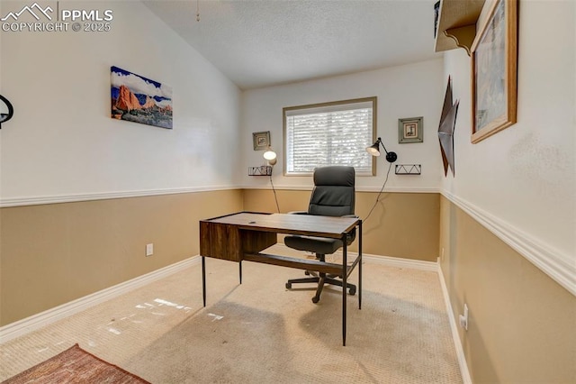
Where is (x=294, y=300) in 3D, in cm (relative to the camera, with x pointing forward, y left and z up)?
(237, -6, -96)

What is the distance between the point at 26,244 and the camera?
1.89 meters

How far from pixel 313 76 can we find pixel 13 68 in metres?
2.88

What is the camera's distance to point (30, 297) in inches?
75.0

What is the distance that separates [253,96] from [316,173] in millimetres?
1898

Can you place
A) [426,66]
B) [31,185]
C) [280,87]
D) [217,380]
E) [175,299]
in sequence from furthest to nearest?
[280,87], [426,66], [175,299], [31,185], [217,380]

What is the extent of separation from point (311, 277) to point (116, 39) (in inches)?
112

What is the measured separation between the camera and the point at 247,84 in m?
3.94

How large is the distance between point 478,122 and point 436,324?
1.52 metres

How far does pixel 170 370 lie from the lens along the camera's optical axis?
153 centimetres

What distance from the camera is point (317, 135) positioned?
3.71 m

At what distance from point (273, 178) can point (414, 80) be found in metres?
2.18

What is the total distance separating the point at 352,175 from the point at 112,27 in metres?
2.58

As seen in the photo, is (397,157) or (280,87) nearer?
(397,157)

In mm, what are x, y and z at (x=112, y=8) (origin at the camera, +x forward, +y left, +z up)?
(2361, 1550, 1614)

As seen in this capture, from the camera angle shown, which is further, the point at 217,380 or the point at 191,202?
the point at 191,202

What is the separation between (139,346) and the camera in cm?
174

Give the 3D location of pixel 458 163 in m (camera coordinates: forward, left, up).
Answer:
(1.79, -1.14, 0.19)

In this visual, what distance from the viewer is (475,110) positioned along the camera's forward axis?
4.13ft

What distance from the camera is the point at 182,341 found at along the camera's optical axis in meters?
1.79

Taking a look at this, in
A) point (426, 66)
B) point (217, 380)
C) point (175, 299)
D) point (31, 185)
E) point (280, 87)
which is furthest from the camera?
point (280, 87)

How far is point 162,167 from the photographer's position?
291 cm

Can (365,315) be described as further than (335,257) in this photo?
No
